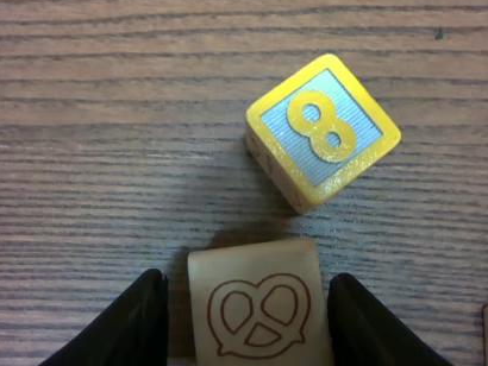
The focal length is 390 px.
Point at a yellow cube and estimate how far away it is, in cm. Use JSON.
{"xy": [321, 130], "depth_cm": 9.4}
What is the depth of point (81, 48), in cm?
13.3
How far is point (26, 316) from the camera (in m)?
0.113
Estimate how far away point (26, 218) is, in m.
0.119
